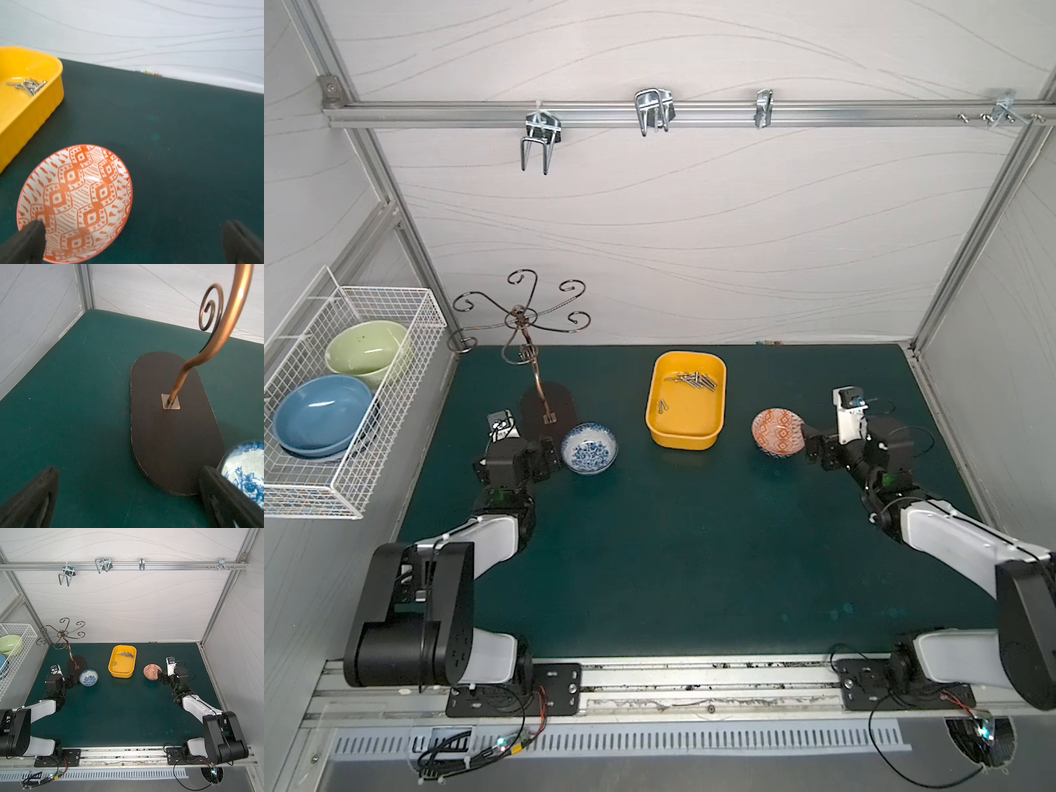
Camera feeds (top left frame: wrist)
To grab the orange bowl at pixel (79, 203), do I steer left or right?
1) right 2) left
2)
how far till the fingertips are even with the orange bowl at pixel (79, 203)
1) 166 mm 2) 109 mm
2)
